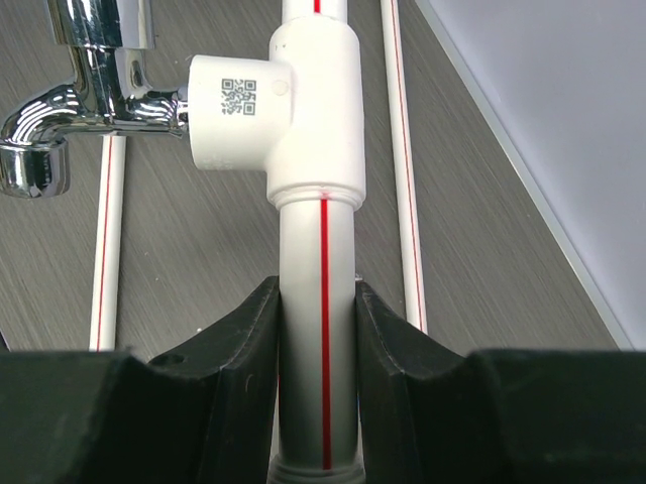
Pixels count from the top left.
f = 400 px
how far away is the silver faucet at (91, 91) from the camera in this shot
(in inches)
Approx. 4.6 inches.

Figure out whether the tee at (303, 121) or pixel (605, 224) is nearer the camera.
The tee at (303, 121).

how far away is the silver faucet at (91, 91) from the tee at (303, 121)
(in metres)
Approx. 0.064 metres.

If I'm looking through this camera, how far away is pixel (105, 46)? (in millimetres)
Approx. 112 millimetres.

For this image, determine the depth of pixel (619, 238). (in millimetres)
Approx. 543 millimetres.

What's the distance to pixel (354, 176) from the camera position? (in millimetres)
Approx. 129 millimetres.

